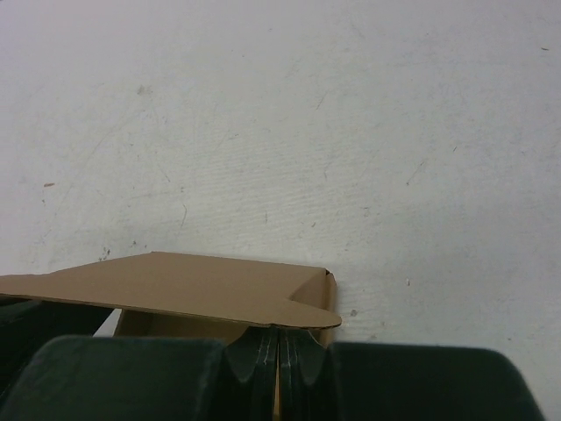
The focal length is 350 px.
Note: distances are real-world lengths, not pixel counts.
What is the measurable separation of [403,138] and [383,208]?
0.059 m

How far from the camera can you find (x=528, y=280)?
0.632ft

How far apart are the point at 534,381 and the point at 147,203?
0.280 m

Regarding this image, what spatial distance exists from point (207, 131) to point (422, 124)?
0.582 ft

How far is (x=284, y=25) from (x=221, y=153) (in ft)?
0.505

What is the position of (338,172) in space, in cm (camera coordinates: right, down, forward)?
(4.4, -2.7, 25.4)

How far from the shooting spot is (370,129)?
263mm

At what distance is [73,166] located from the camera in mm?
330

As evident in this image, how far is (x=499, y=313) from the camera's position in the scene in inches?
7.45

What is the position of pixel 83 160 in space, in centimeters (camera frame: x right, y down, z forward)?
(-18.8, -4.7, 33.0)

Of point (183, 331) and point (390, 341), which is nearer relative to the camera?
point (390, 341)

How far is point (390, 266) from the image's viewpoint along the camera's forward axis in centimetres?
21.6

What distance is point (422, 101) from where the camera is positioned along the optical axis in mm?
262

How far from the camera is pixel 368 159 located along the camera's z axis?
9.94 inches

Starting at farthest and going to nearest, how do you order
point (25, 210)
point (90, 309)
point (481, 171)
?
point (25, 210) → point (481, 171) → point (90, 309)

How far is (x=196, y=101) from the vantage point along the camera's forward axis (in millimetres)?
325

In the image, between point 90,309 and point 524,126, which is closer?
point 90,309

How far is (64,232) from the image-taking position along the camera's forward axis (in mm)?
296

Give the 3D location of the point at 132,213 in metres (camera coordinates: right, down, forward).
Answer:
(-0.122, 0.004, 0.286)

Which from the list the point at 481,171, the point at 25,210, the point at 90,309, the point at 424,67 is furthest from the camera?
the point at 25,210

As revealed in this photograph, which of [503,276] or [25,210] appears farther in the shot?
[25,210]

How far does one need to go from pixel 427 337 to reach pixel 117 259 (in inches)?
8.45

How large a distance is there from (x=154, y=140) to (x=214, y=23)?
155 millimetres
